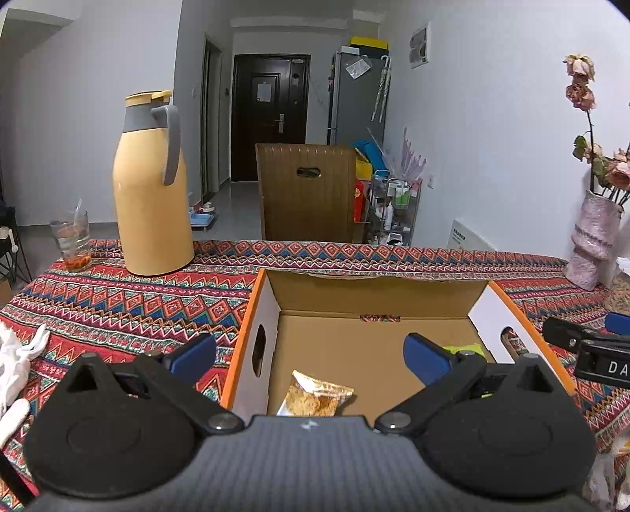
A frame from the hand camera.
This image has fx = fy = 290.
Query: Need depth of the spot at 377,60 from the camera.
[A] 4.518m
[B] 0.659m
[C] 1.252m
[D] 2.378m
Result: D
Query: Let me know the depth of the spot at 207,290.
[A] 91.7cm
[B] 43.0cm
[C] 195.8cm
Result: B
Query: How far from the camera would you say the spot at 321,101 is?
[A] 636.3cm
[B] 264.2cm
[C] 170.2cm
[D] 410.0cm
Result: D
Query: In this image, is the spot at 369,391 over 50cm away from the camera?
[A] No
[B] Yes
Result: A
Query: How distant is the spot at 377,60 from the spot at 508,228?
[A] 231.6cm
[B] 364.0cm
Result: A
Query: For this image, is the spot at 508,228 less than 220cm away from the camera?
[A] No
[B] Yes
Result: B
